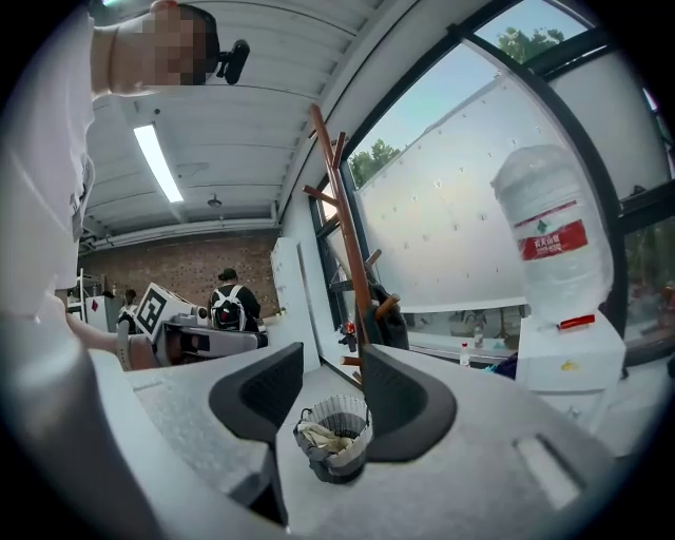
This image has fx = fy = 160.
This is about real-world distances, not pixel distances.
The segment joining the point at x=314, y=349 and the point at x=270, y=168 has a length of 8.3 ft.
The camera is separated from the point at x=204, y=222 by 7.4 ft.
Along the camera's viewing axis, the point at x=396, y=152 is 3.6 ft out.
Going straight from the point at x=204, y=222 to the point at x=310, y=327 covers 8.2 ft.
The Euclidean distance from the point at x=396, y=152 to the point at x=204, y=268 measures 10.7 ft.
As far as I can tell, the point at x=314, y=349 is 6.4 ft from the camera.
